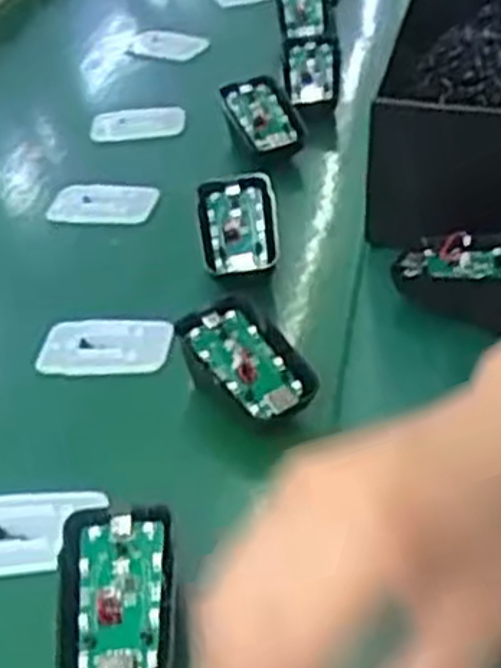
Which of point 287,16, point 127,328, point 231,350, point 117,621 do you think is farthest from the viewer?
point 287,16

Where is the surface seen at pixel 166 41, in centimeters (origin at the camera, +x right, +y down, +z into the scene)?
(-7.1, -24.7, 81.7)

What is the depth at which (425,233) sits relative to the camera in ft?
1.674

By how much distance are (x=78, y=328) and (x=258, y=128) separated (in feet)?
0.681

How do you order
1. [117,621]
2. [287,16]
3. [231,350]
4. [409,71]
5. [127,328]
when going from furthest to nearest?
[287,16], [409,71], [127,328], [231,350], [117,621]

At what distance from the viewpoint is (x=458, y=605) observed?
0.670 ft

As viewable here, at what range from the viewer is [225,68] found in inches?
32.78

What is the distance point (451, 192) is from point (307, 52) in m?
0.257

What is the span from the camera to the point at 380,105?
19.08 inches

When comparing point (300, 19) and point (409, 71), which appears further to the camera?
point (300, 19)

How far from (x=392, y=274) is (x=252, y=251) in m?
0.086

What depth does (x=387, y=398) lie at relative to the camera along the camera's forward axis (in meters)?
0.476

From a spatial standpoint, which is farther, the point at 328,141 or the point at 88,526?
the point at 328,141

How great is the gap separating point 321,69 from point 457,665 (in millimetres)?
562

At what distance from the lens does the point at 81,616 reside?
0.328 meters

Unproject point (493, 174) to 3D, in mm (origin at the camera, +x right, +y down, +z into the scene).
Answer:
(127, -82, 486)

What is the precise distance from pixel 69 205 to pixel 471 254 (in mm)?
275

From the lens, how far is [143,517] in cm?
34.8

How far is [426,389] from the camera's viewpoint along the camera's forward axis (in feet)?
1.565

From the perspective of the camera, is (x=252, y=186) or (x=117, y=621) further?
(x=252, y=186)

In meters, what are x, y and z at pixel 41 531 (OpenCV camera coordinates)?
(-0.090, 0.086, 0.387)

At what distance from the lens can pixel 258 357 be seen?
43.9 cm

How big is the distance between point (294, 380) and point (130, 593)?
5.50 inches
